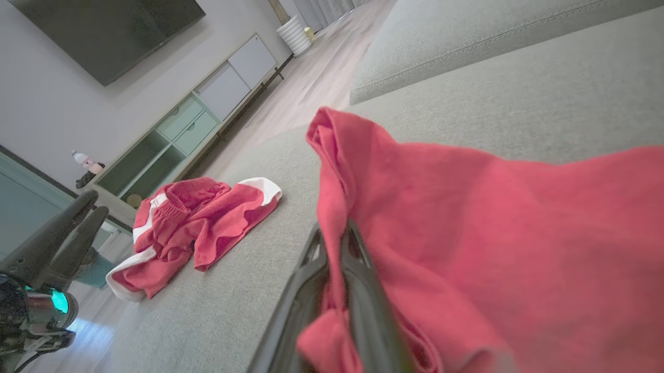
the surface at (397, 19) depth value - 0.584 m
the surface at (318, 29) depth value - 3.631 m
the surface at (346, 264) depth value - 0.079 m
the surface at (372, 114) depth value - 0.324 m
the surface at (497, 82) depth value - 0.227 m
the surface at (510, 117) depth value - 0.186 m
